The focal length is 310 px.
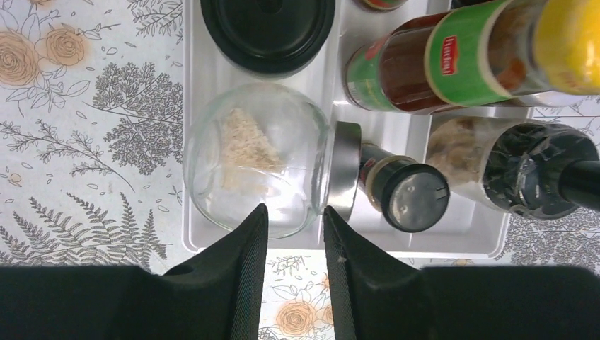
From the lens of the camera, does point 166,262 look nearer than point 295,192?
No

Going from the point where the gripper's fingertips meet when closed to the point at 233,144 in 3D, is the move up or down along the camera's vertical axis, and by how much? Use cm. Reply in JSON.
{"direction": "up", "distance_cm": 3.4}

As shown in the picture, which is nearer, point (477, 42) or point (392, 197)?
point (477, 42)

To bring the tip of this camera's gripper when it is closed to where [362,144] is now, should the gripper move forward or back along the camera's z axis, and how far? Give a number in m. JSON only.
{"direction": "forward", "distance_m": 0.105}

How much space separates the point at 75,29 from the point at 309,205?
8.76 inches

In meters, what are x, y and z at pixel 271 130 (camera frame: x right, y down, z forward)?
(-0.016, -0.023, 0.164)

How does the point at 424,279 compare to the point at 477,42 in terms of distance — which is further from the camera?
the point at 477,42

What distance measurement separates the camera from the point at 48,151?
9.64 inches

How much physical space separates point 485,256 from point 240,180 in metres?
0.232

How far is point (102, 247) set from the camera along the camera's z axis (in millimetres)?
268

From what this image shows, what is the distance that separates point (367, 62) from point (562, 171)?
0.404 ft

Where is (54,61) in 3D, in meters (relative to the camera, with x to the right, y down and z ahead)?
(-0.189, -0.086, 0.230)

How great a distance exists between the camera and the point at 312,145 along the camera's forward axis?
17.3 cm

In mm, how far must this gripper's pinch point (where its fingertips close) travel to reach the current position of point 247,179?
34

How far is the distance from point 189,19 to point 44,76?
12.1 centimetres

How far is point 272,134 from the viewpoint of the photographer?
6.47 inches

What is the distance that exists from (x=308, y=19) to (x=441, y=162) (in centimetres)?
15.8

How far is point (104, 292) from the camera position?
0.106ft

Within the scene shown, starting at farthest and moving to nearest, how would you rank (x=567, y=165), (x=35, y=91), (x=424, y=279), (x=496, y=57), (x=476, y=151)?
(x=35, y=91)
(x=476, y=151)
(x=567, y=165)
(x=496, y=57)
(x=424, y=279)

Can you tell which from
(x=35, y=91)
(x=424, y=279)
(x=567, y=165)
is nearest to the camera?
(x=424, y=279)

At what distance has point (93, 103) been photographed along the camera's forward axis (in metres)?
0.240

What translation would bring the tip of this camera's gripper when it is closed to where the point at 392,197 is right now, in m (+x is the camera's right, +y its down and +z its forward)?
(0.052, -0.005, 0.019)

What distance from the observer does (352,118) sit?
0.263 metres

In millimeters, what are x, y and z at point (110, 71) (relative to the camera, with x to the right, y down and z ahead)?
(-150, -80, 236)

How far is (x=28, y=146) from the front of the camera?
242mm

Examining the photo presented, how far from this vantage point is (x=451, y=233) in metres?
0.301
